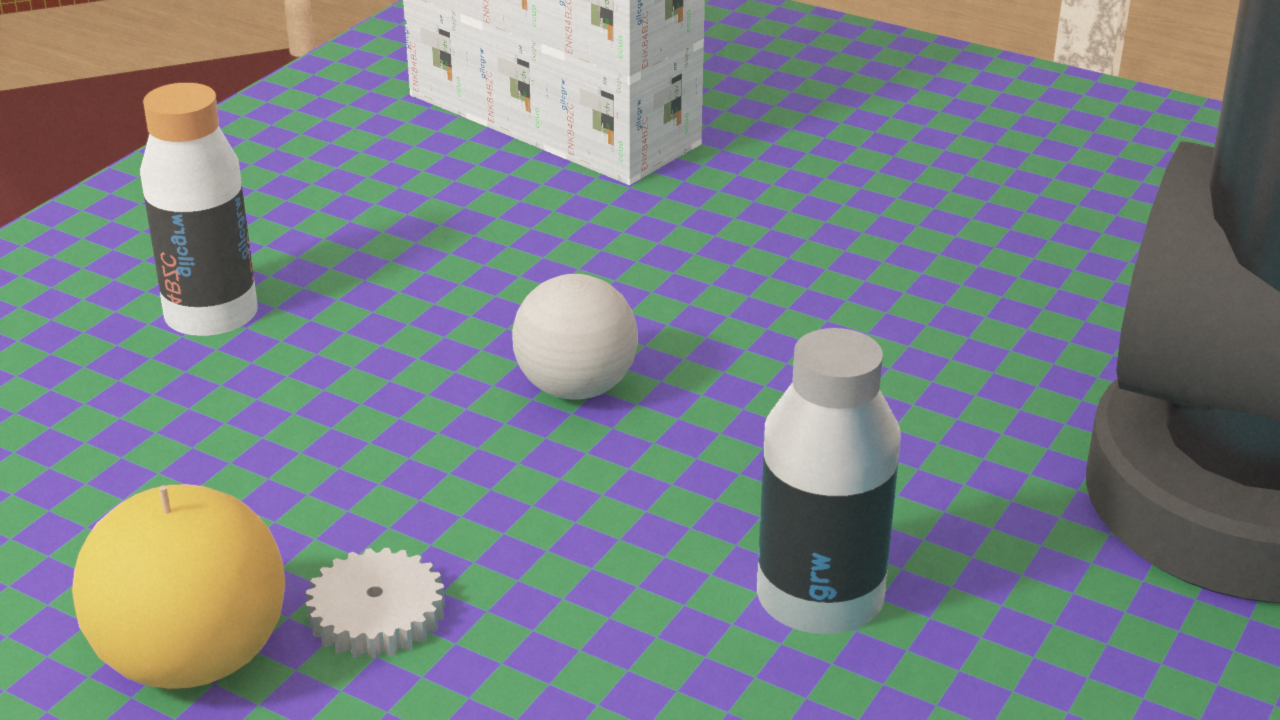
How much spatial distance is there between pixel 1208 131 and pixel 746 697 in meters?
0.506

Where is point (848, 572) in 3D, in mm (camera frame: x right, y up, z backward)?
(74, -75, -667)

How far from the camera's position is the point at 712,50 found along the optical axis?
1.094 metres

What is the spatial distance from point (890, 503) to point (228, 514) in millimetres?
229

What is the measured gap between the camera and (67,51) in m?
3.181

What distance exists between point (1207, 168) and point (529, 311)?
10.80 inches

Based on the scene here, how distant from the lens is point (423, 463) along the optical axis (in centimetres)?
76.6

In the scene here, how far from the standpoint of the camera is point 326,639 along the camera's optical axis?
2.214 feet

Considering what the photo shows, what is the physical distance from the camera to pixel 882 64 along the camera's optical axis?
1079mm

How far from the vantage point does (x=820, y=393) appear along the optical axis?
25.03 inches

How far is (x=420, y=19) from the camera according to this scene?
100.9 cm

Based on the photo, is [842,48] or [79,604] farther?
[842,48]

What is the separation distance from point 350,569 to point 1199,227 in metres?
0.329

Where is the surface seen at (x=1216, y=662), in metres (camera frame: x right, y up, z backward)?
(0.205, -0.108, -0.671)

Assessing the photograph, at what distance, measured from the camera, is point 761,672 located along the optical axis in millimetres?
666

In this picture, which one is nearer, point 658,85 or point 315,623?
point 315,623

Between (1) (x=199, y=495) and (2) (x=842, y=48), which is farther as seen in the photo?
(2) (x=842, y=48)
